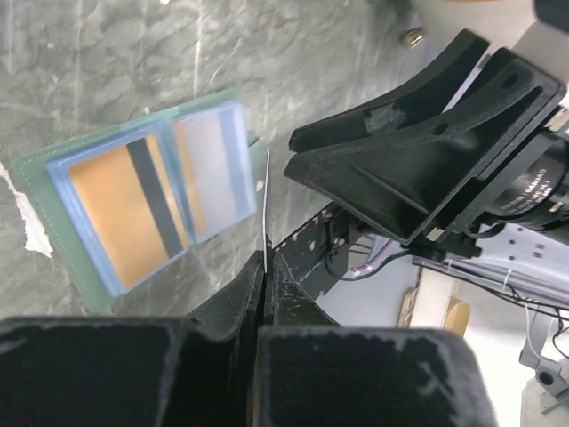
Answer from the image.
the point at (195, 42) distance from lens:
234mm.
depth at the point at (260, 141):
307mm.
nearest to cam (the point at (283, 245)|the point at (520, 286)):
The point at (283, 245).
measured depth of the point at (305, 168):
189mm.
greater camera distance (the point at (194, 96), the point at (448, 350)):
The point at (194, 96).
